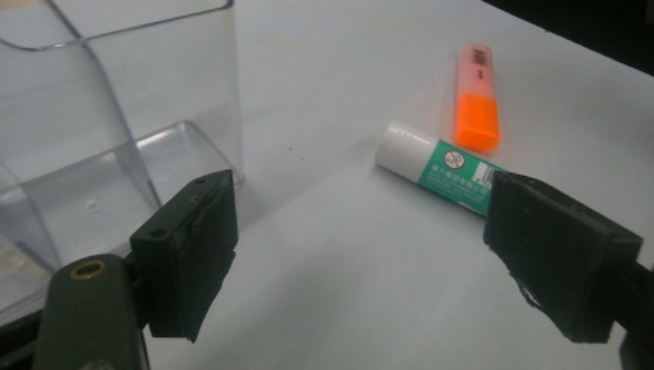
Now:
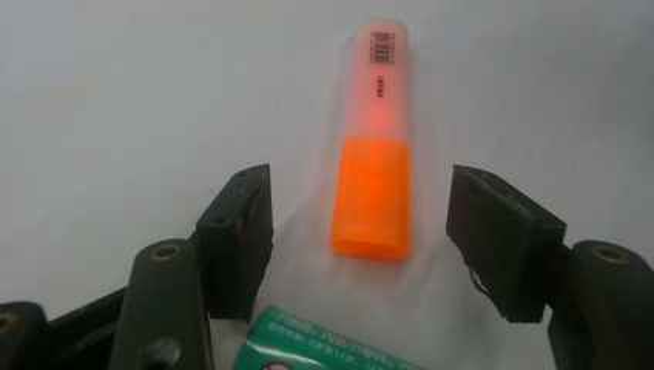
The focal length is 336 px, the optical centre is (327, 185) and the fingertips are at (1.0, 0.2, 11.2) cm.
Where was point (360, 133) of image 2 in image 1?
[471, 91]
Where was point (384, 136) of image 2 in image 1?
[485, 95]
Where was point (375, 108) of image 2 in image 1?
[478, 83]
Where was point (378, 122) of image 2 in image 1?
[481, 89]
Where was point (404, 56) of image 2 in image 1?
[491, 64]
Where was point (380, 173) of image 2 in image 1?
[484, 109]
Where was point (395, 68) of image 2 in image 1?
[488, 67]
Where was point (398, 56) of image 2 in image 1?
[488, 63]
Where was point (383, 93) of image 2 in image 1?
[482, 77]
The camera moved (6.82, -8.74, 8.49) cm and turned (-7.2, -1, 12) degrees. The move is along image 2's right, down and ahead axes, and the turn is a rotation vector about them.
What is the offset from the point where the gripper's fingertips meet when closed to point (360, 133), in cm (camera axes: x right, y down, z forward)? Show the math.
Same point in image 1: (471, 91)
Lens distortion: small
Without the rotation = (471, 91) rotated by (7.2, 1, -12) degrees = (457, 12)
Disparity in y = 12 − 133 = -121 px
Pixels from centre = 12 − 185 = -173 px
Depth = (focal length × move down − pixels from centre × move ahead) ÷ disparity = (336 × (-8.74) − (-173) × 8.49) ÷ (-121) = (-2936.64 − (-1468.77)) ÷ (-121) = -1467.87 ÷ (-121) = 12.1 cm
Right of the camera = (x − centre x) × depth ÷ focal length = (360 − 327) × 12.1 ÷ 336 = 1.2 cm
Down from the camera = (y − centre y) × depth ÷ focal length = (133 − 185) × 12.1 ÷ 336 = -1.9 cm
Offset = (right, down, depth) − fingertips = (1.2, -1.9, 12.1) − (1.0, 0.2, 11.2) = (0.2, -2.1, 0.9) cm
Would closing now pinch that exact spot? no
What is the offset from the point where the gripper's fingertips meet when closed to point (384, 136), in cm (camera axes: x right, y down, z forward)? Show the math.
Same point in image 1: (485, 95)
Lens distortion: small
Without the rotation = (485, 95) rotated by (7.2, 1, -12) degrees = (472, 13)
Disparity in y = 13 − 136 = -123 px
Pixels from centre = 13 − 185 = -172 px
Depth = (focal length × move down − pixels from centre × move ahead) ÷ disparity = (336 × (-8.74) − (-172) × 8.49) ÷ (-123) = (-2936.64 − (-1460.28)) ÷ (-123) = -1476.36 ÷ (-123) = 12.0 cm
Right of the camera = (x − centre x) × depth ÷ focal length = (384 − 327) × 12.0 ÷ 336 = 2.0 cm
Down from the camera = (y − centre y) × depth ÷ focal length = (136 − 185) × 12.0 ÷ 336 = -1.8 cm
Offset = (right, down, depth) − fingertips = (2.0, -1.8, 12.0) − (1.0, 0.2, 11.2) = (1.0, -2.0, 0.8) cm
Would closing now pinch that exact spot? maybe
